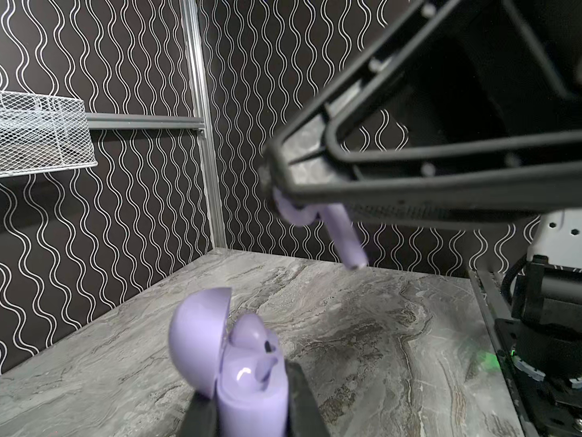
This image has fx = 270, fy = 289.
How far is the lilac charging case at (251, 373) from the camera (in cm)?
6.9
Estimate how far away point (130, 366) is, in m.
0.447
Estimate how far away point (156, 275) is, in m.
0.776
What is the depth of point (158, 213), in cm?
78.0
